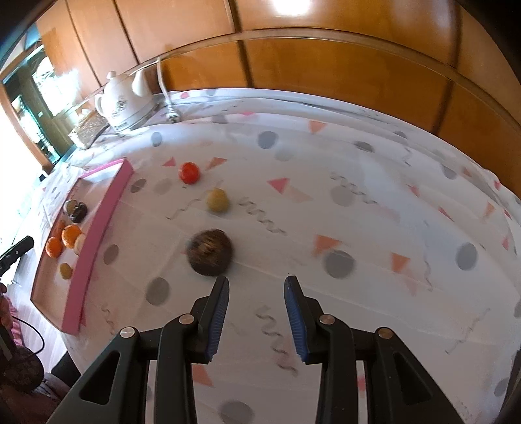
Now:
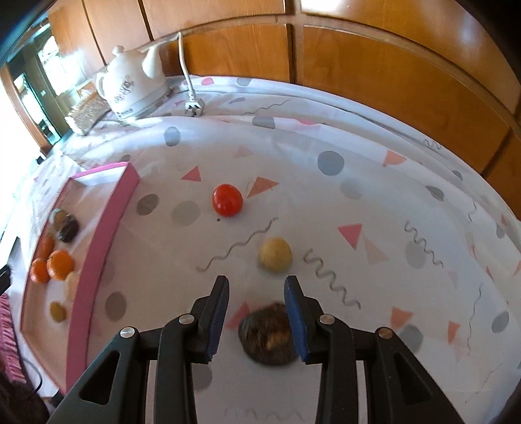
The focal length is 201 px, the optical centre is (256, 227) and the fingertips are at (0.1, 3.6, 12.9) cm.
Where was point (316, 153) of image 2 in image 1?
[256, 134]
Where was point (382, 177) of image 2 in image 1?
[309, 142]
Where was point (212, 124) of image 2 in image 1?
[184, 126]
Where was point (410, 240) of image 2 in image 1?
[337, 185]
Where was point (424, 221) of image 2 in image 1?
[352, 170]
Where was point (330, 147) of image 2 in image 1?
[266, 128]
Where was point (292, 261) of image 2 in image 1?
[230, 205]
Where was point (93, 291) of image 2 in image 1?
[95, 248]
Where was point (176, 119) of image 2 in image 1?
[159, 126]
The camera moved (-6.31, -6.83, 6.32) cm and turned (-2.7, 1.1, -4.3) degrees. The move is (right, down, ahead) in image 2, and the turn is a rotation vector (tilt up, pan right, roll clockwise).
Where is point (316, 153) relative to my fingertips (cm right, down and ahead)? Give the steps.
Match in image 1: (256, 134)
Lens distortion: too large to triangulate
Depth by eye ≈ 21.3 cm
Right of the camera ≈ 7.0 cm
Down from the camera ≈ -8.6 cm
Offset = (right, down, depth) - fingertips = (7.0, -8.6, 21.3) - (0.1, 3.6, 12.9) = (6.9, -12.2, 8.4) cm
Would closing now pinch that exact spot? no
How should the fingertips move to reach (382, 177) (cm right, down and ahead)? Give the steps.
Match in image 1: (309, 142)
Lens distortion: too large to triangulate
Depth by eye ≈ 18.9 cm
Right of the camera ≈ 14.3 cm
Down from the camera ≈ -5.7 cm
Offset = (right, down, depth) - fingertips = (14.3, -5.7, 18.9) - (0.1, 3.6, 12.9) = (14.2, -9.3, 6.0) cm
Would closing now pinch that exact spot? no
